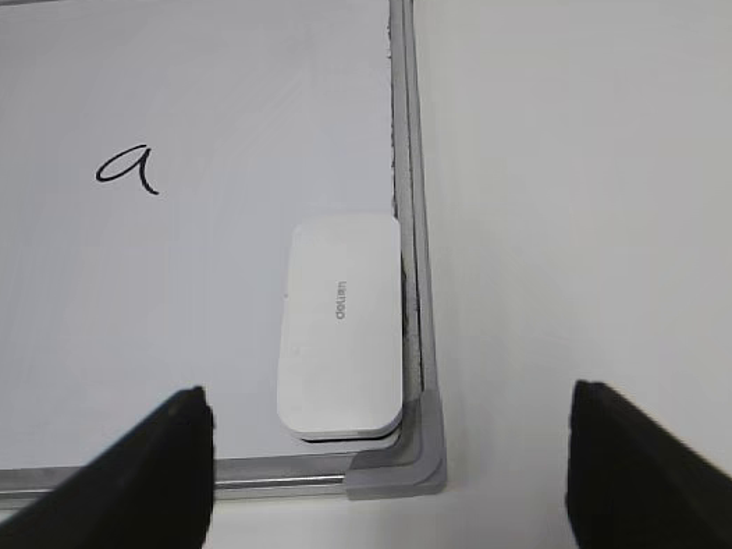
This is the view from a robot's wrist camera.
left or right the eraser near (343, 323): left
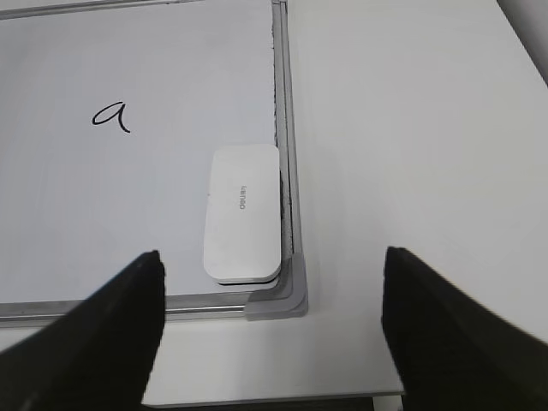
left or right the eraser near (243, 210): left
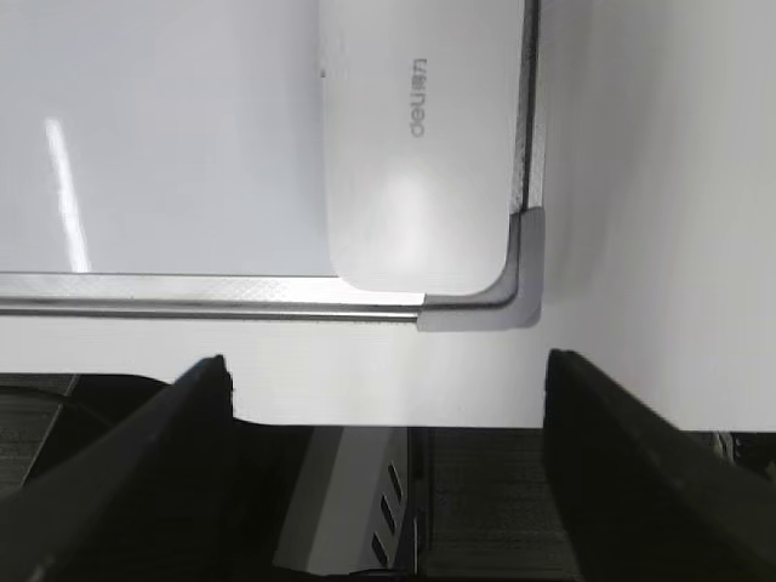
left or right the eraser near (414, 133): right
